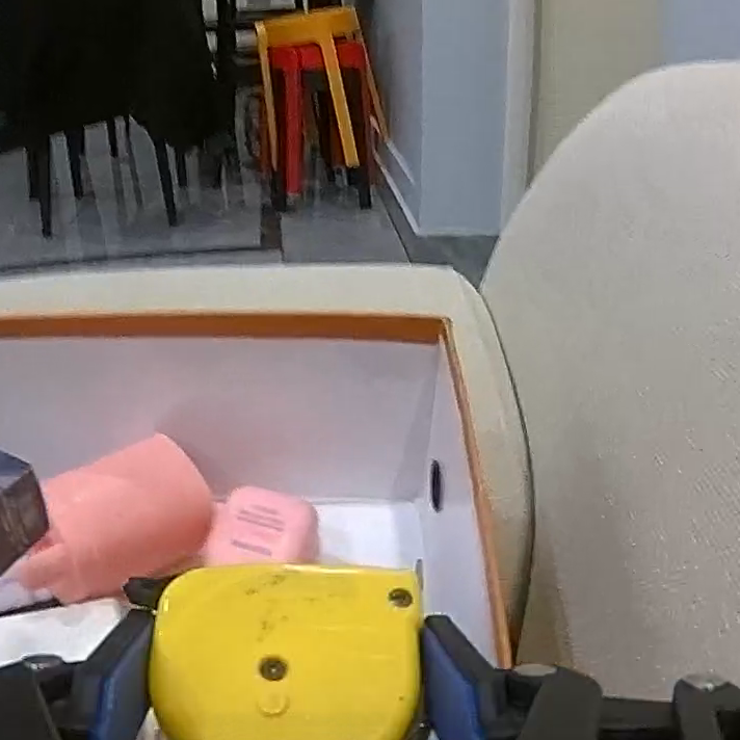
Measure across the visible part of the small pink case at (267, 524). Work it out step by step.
Physical size ≈ 4.8 cm
Endpoints: (210, 527), (318, 523)
Size in pixels = √((318 - 210)² + (527 - 523)²) = 108 px
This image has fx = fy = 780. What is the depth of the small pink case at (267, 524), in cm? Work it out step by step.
Distance from the camera = focal length · physical size / size in pixels = 780 · 4.8 / 108 = 34.7 cm
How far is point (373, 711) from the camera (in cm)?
11.1
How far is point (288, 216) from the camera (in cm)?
218.4
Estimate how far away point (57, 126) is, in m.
1.947
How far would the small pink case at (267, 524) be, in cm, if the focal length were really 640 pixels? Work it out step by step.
Distance from the camera = focal length · physical size / size in pixels = 640 · 4.8 / 108 = 28.4 cm
